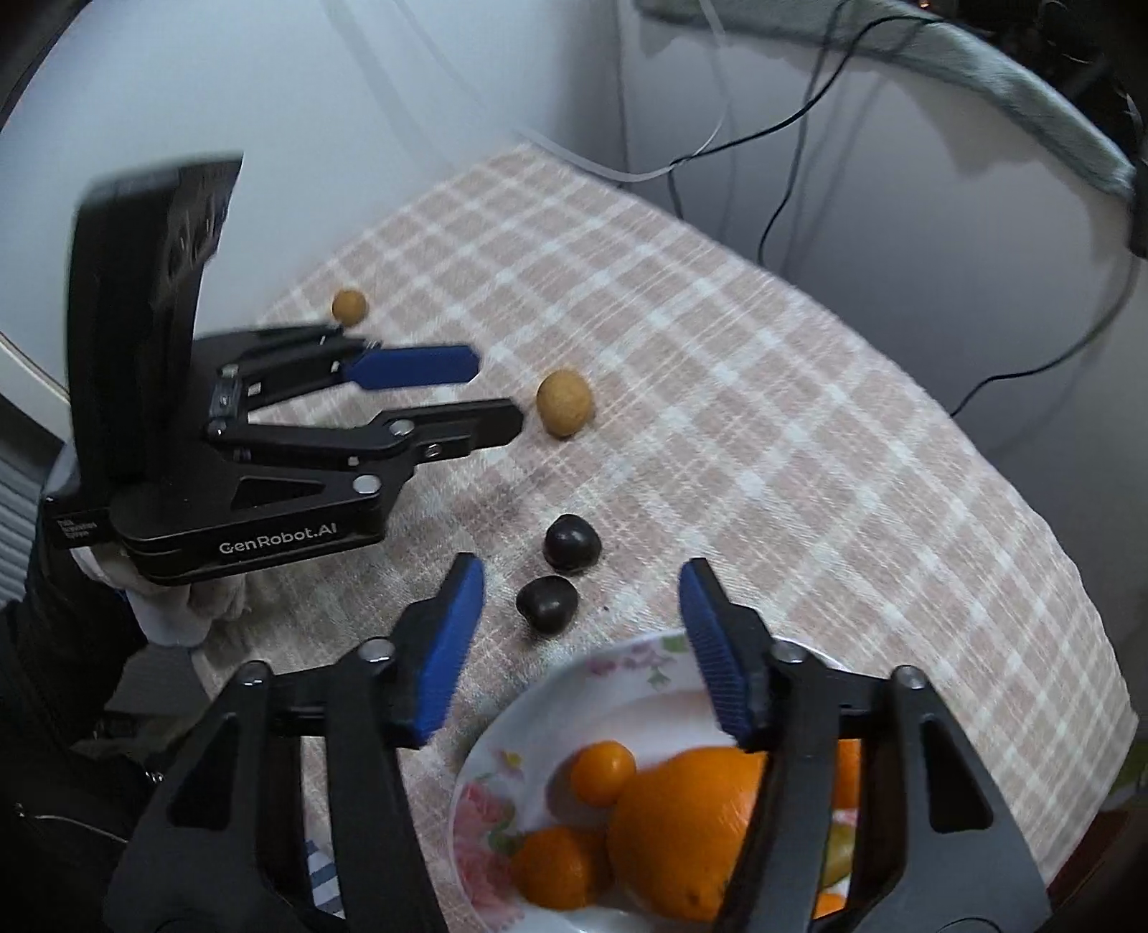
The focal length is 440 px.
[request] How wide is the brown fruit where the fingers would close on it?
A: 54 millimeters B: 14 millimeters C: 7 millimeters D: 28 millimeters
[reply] D
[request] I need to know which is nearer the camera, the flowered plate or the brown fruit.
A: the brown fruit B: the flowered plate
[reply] B
